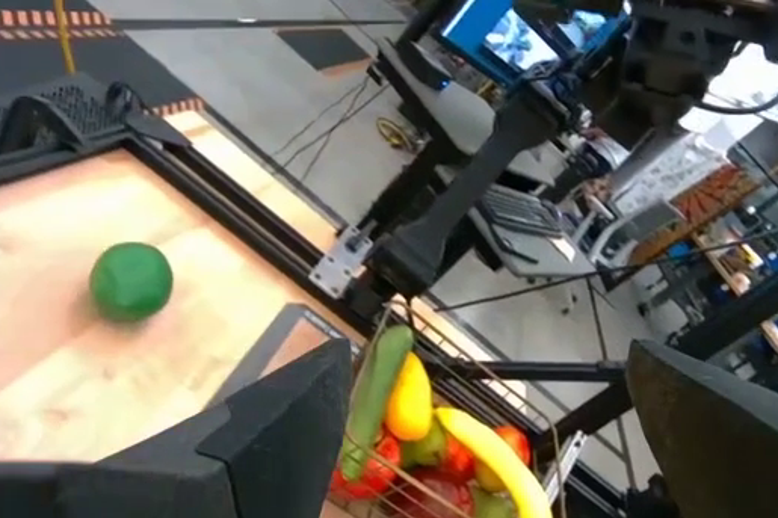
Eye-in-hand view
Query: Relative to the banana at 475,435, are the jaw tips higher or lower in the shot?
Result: In the shot, the jaw tips appear higher than the banana at 475,435.
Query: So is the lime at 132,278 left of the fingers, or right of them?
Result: Going by the photo, left.
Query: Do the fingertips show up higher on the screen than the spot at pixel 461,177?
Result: No.
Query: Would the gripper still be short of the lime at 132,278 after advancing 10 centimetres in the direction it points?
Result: yes
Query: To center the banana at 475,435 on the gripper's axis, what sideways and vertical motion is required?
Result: Move 22 millimetres to the right and 279 millimetres down.
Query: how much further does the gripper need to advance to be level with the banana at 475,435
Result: Something like 332 millimetres.
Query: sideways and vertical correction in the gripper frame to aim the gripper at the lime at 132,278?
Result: To center the lime at 132,278 on the tool axis, the gripper moves 292 millimetres to the left and 96 millimetres down.
